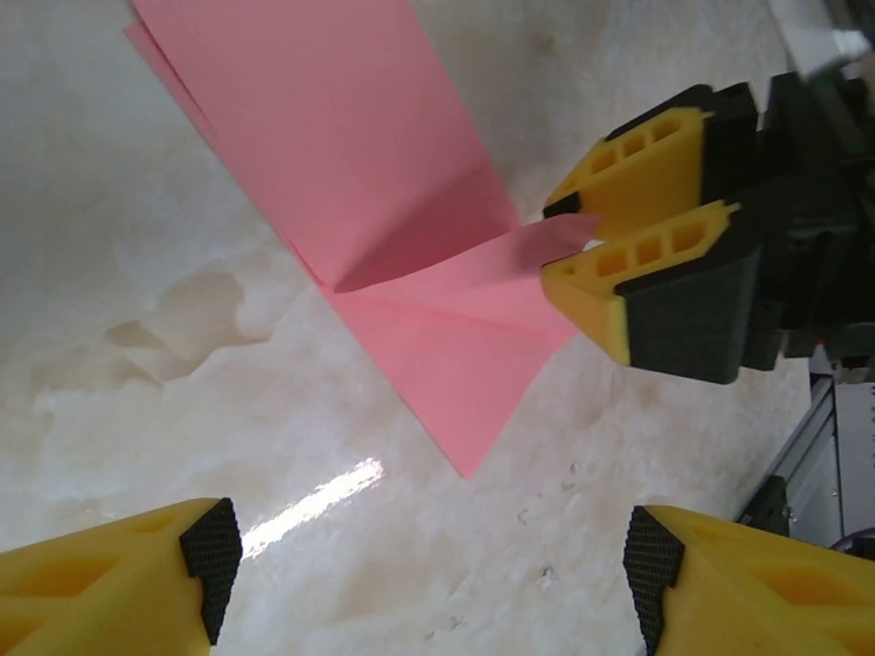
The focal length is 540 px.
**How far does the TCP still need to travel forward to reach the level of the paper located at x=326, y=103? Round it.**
13 cm

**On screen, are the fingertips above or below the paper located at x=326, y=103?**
below

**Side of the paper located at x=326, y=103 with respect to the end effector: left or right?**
left

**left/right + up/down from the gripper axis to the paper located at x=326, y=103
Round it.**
left by 4 cm and up by 6 cm

